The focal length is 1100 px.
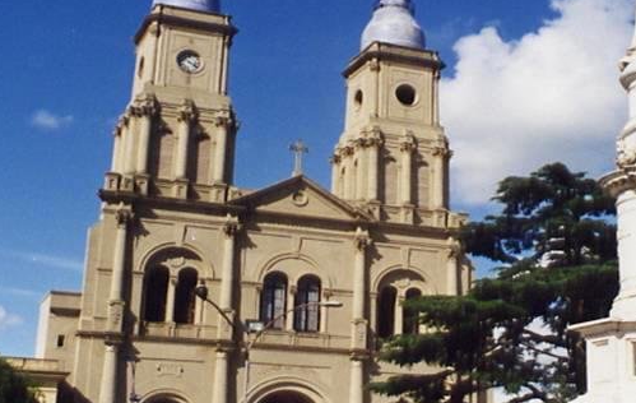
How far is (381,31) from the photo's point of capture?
5209 cm

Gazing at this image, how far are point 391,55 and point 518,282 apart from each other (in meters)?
22.7

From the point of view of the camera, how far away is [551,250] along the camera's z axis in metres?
31.4

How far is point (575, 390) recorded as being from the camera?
95.6ft

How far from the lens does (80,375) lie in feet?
137

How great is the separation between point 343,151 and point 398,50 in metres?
5.32

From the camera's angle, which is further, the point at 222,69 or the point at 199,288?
the point at 222,69

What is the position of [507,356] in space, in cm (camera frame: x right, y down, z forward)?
(541, 441, 3118)

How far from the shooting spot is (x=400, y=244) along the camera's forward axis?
47.5 metres

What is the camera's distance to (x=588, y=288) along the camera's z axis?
2876 cm

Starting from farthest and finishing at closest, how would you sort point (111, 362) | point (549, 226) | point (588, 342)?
point (111, 362), point (549, 226), point (588, 342)

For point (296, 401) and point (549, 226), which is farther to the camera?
point (296, 401)

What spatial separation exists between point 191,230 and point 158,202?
178 cm

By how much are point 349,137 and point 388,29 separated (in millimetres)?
5633

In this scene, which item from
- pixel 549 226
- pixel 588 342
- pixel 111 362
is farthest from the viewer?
pixel 111 362

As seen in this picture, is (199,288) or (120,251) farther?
(120,251)

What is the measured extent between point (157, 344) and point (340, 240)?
29.8ft

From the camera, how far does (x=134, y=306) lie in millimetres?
43224

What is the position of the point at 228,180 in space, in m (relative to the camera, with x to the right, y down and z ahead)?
(-3.77, -0.89, 46.31)

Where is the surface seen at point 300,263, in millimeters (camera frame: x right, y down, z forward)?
(-749, 2599, 46141)

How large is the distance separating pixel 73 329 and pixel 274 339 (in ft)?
27.1

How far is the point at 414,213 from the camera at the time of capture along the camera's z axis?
158 ft

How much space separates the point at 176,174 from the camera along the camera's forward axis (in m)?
45.5
